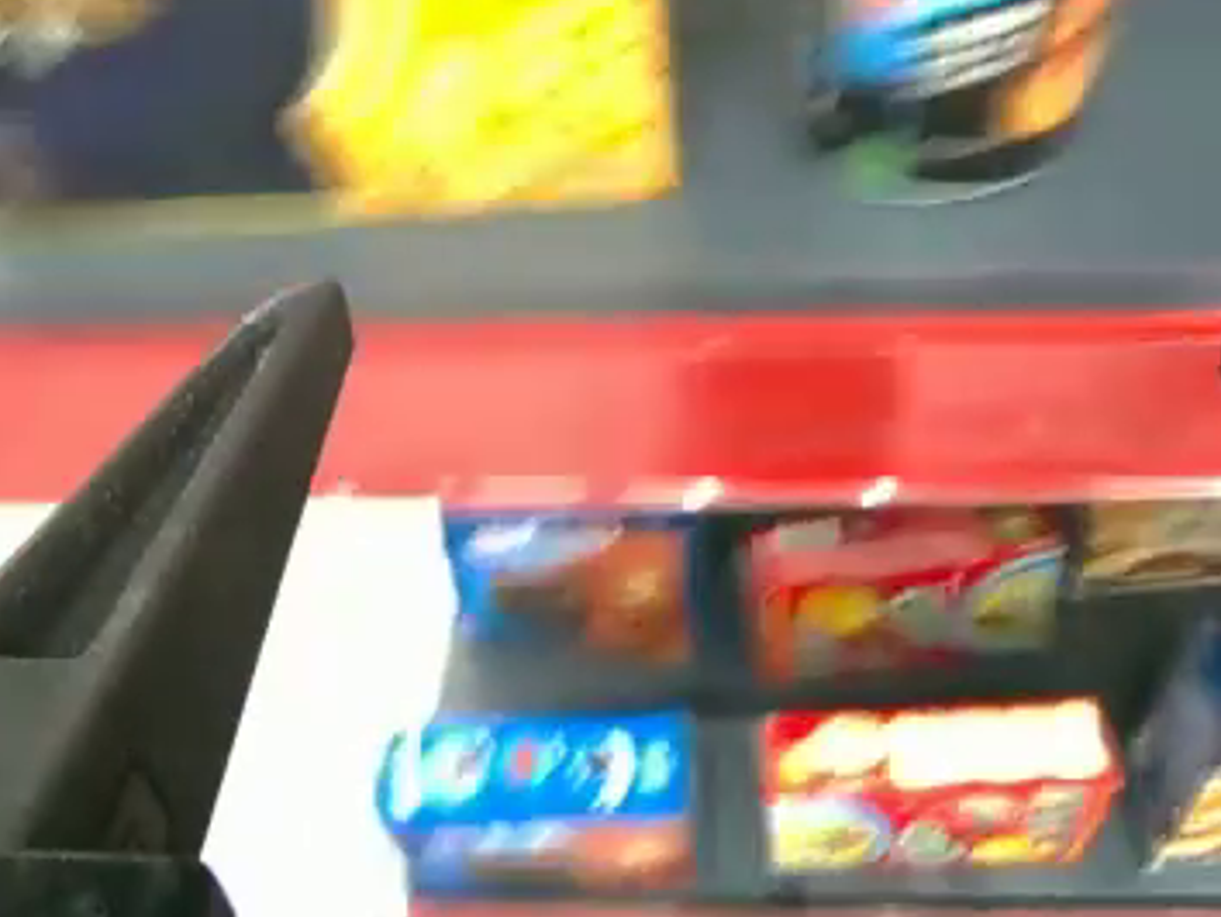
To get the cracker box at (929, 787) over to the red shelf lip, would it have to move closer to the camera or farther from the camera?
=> Closer.
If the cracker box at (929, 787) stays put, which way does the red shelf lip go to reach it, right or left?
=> Right.
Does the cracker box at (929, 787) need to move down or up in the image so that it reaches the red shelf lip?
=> Up.
